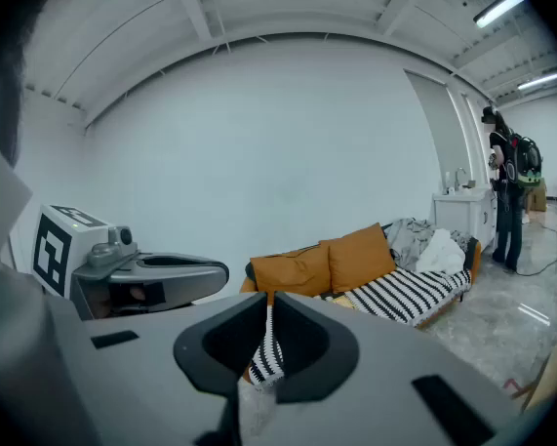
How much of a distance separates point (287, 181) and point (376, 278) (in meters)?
0.937

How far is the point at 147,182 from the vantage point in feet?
3.242

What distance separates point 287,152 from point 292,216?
46.4 cm

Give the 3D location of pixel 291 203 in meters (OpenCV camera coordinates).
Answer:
(0.092, -0.141, 1.057)

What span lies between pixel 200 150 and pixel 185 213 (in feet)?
1.623

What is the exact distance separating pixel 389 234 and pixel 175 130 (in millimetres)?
1935

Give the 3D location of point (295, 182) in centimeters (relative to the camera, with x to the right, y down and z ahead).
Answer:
(12.0, -29.5, 103.8)

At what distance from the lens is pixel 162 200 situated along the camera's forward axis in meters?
1.014

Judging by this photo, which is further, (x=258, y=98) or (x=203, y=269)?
(x=258, y=98)

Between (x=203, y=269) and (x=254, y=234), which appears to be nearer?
(x=203, y=269)

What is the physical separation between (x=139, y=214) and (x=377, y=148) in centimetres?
215.6

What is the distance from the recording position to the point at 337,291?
905mm

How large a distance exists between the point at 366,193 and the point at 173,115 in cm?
173.4

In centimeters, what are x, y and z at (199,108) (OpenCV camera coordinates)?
(-63.3, -92.0, 91.7)

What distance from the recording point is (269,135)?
98.0 centimetres

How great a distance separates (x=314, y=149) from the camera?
1014 mm

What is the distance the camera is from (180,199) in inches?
40.09

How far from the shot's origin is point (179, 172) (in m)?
0.988

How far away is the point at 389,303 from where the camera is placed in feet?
2.158

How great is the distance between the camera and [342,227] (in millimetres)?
1095
